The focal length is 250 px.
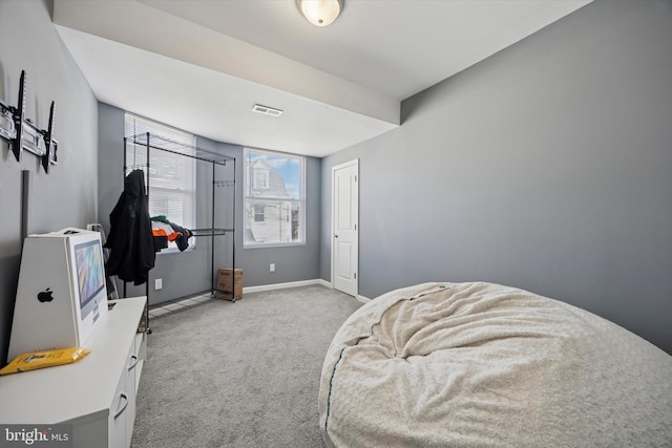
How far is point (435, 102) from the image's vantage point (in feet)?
9.00

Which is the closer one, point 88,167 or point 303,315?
point 88,167

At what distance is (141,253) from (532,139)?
3.53 meters

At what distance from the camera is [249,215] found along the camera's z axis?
14.1ft

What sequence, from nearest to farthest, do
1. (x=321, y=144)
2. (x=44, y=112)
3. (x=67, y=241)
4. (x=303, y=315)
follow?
(x=67, y=241)
(x=44, y=112)
(x=303, y=315)
(x=321, y=144)

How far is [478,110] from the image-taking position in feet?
7.71

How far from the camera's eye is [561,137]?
1.83 meters

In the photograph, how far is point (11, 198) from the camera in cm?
110

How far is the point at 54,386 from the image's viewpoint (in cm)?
90

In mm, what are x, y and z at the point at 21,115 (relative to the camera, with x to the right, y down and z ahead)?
(-1377, -473, 1104)

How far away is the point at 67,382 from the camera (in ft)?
3.04

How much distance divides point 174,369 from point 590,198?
3309 mm

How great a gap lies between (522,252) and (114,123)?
13.8ft

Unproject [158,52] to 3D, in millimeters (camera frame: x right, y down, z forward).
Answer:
(-1305, -1255, 1849)

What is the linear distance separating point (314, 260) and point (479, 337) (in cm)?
377

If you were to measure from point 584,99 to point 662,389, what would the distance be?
173cm

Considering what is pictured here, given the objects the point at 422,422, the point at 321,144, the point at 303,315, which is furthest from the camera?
the point at 321,144

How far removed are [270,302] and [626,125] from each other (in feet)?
12.9

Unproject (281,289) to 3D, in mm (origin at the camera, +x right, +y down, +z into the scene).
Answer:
(-954, 1148, 4445)

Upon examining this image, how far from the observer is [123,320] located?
152 centimetres

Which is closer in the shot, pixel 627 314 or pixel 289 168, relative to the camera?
pixel 627 314

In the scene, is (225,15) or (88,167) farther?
(88,167)

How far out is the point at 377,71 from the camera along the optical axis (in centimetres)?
257
